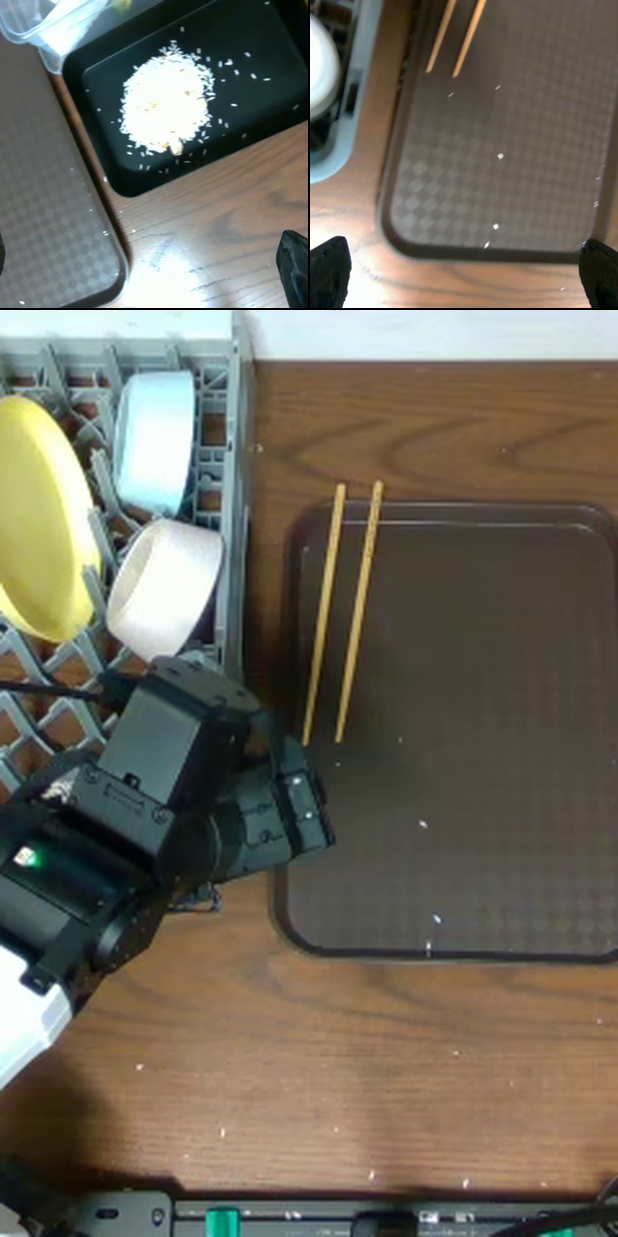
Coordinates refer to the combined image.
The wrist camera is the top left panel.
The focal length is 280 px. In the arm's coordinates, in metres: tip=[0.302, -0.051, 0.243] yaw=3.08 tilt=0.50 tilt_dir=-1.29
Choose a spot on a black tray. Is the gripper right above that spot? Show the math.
Black tray: at (293, 69)
Spot straight below the gripper: (174, 188)
Offset right in the picture ≈ 0.136 m
Offset up in the picture ≈ 0.140 m
Picture right, in the arm's axes = (cos(yaw), sin(yaw)) = (cos(3.08), sin(3.08)) = (-0.998, 0.062)
Picture up, in the arm's axes = (-sin(yaw), cos(yaw)) = (-0.062, -0.998)
Move = offset right × picture right + offset up × picture up = 0.136 × (-0.998, 0.062) + 0.140 × (-0.062, -0.998) = (-0.144, -0.131) m
Target = tip + move = (0.302, -0.051) + (-0.144, -0.131) = (0.158, -0.182) m
Length of the move = √((-0.144)² + (-0.131)²) = 0.195 m
Lined up (within 0.02 m)? 0.195 ≥ 0.02, so no
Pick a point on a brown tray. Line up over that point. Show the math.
Brown tray: at (3, 171)
Spot straight below the gripper: (174, 188)
Offset right in the picture ≈ -0.238 m
Offset up in the picture ≈ 0.018 m
Picture right, in the arm's axes = (cos(yaw), sin(yaw)) = (cos(3.08), sin(3.08)) = (-0.998, 0.062)
Picture up, in the arm's axes = (-sin(yaw), cos(yaw)) = (-0.062, -0.998)
Move = offset right × picture right + offset up × picture up = -0.238 × (-0.998, 0.062) + 0.018 × (-0.062, -0.998) = (0.236, -0.033) m
Target = tip + move = (0.302, -0.051) + (0.236, -0.033) = (0.538, -0.084) m
Length of the move = √(0.236² + (-0.033)²) = 0.238 m
Lined up to begin with (within 0.02 m)? 0.238 ≥ 0.02, so no
